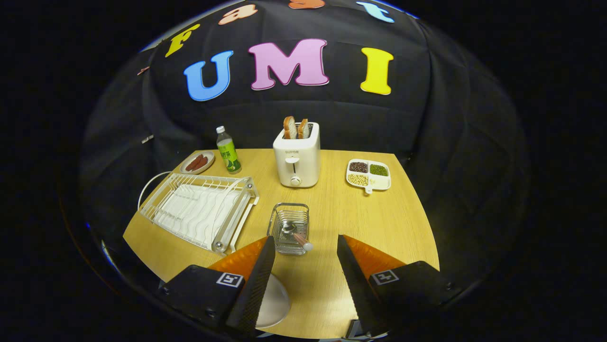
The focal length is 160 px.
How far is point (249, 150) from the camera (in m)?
0.709
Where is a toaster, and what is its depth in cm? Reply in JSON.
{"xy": [296, 151], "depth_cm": 38.9}
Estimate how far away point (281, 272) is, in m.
0.250
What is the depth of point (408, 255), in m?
0.248
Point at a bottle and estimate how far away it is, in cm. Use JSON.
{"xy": [224, 139], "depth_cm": 47.1}
